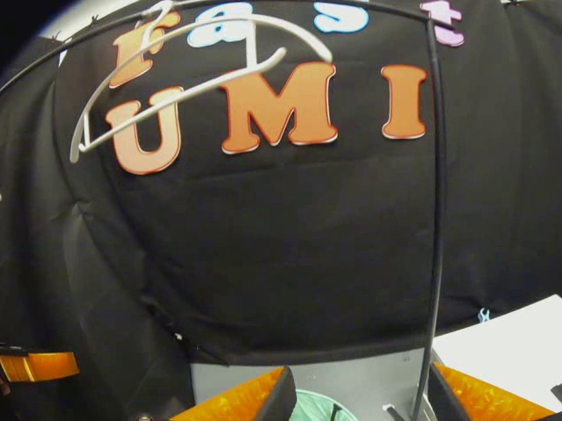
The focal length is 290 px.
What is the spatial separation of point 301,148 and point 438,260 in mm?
631

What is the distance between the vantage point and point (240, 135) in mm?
920

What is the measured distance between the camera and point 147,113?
0.852 m

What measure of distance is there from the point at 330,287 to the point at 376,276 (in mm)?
198

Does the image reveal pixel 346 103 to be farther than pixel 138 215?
No

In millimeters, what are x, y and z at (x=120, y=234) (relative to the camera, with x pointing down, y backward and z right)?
(80, -1023, -668)

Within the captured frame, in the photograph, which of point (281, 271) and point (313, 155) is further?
point (281, 271)

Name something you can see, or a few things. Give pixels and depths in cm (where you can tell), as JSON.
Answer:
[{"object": "rail", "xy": [437, 187], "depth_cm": 40.9}, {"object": "hanger", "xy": [187, 82]}]

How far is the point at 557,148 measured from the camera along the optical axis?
67.7 centimetres

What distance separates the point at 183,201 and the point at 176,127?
0.298m

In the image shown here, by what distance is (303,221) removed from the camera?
0.995 metres

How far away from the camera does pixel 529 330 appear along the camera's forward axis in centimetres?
46.5

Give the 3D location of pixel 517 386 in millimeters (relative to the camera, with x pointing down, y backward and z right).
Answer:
(434, -329, 492)

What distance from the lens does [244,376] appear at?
1.179 meters

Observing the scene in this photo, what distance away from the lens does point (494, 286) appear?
1.045 meters

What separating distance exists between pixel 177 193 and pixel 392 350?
1.266 m

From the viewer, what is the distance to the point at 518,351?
42.0 centimetres
